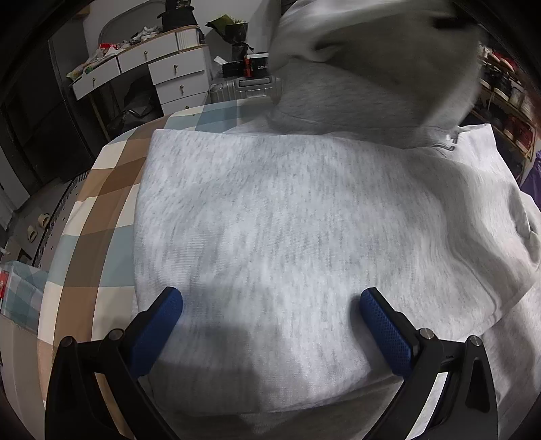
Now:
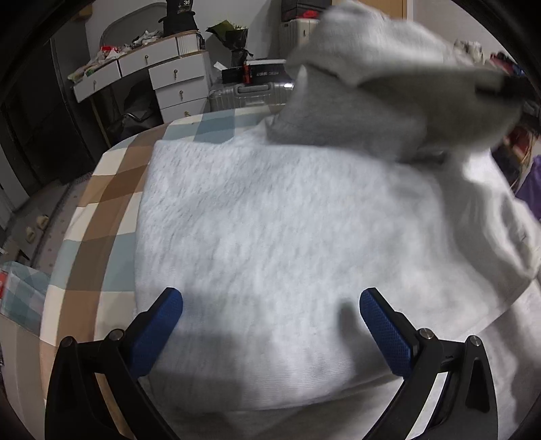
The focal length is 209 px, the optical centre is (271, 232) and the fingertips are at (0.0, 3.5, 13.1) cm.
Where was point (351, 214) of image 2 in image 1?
[360, 202]
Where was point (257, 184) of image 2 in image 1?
[261, 172]
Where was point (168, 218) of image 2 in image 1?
[168, 210]
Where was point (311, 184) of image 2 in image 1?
[318, 171]
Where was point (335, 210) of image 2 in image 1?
[344, 198]
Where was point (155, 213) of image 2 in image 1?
[153, 204]
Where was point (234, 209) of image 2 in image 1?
[238, 198]
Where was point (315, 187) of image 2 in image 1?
[322, 175]
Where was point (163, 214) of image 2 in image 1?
[162, 206]
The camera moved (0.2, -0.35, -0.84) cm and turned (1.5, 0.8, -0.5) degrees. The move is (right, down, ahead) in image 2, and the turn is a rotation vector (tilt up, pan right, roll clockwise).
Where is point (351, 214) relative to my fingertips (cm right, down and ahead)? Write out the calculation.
In image 1: (360, 202)
Lens distortion: small
With the camera's turn undone = (360, 202) rotated by (-1.5, -0.8, 0.5) degrees = (357, 208)
Parallax in x = 357 − 351 = 6 px, too small to triangulate
Depth by eye ≈ 14.5 cm
Right of the camera ≈ 5.9 cm
Down from the camera ≈ -1.3 cm
From the fingertips = (right, down, depth) − fingertips = (5.9, -1.3, 14.5) − (0.0, 3.5, 13.1) = (5.9, -4.8, 1.4) cm
Between the fingers? no
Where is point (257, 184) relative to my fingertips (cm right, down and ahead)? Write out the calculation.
In image 1: (261, 172)
Lens distortion: small
With the camera's turn undone = (261, 172) rotated by (-1.5, -0.8, 0.5) degrees = (259, 178)
Parallax in y = 178 − 184 = -6 px, too small to triangulate
Depth by eye ≈ 15.1 cm
Right of the camera = (x − centre x) × depth ÷ focal length = (257 − 271) × 15.1 ÷ 209 = -1.0 cm
Down from the camera = (y − centre y) × depth ÷ focal length = (184 − 232) × 15.1 ÷ 209 = -3.5 cm
From the fingertips = (right, down, depth) − fingertips = (-1.0, -3.5, 15.1) − (0.0, 3.5, 13.1) = (-1.0, -7.0, 2.0) cm
Between the fingers? no
